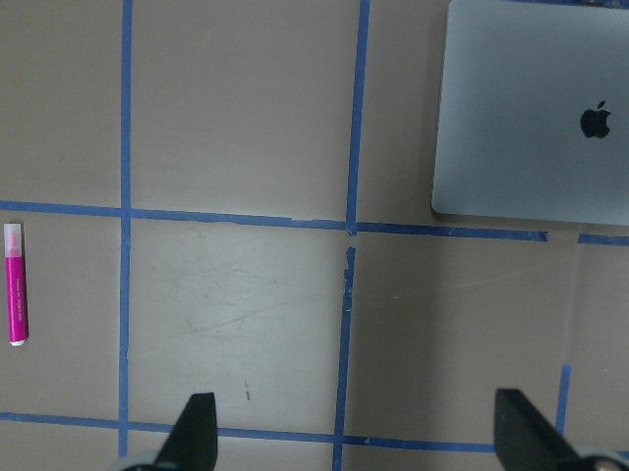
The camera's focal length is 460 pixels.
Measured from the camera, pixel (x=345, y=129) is 47.0 cm away.
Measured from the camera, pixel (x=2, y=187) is 48.6 cm away.
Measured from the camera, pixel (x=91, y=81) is 47.1 cm away.
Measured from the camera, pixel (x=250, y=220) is 48.3 cm away.
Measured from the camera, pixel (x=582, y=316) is 48.5 cm away.
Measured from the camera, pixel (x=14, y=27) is 46.7 cm away.
